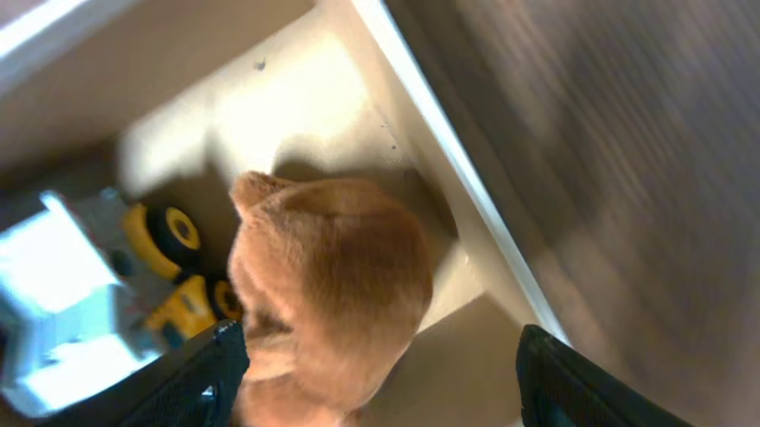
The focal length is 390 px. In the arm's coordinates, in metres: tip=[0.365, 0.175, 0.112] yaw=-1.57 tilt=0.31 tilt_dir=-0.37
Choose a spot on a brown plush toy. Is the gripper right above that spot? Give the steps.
Brown plush toy: at (330, 276)
Spot straight below the gripper: (362, 288)
Gap right in the picture ≈ -0.011 m
Gap up in the picture ≈ 0.006 m
Picture right, in the arm's axes = (cos(yaw), sin(yaw)) = (cos(-1.57), sin(-1.57)) = (0.001, -1.000)
Picture up, in the arm's axes = (-sin(yaw), cos(yaw)) = (1.000, 0.001)
Move = gap right × picture right + gap up × picture up = -0.011 × (0.001, -1.000) + 0.006 × (1.000, 0.001) = (0.006, 0.011) m
New position = tip + move = (0.365, 0.175) + (0.006, 0.011) = (0.371, 0.186) m
Length of the move = √(0.006² + 0.011²) = 0.013 m
Lined up (within 0.02 m)? 0.013 < 0.02, so yes
